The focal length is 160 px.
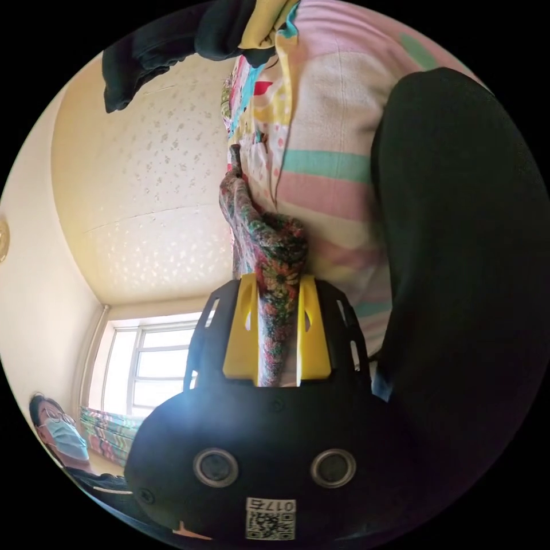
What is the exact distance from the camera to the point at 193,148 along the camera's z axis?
1.069 meters

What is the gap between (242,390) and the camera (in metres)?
0.048

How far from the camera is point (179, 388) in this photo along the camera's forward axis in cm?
154.9

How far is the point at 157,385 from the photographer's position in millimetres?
1505
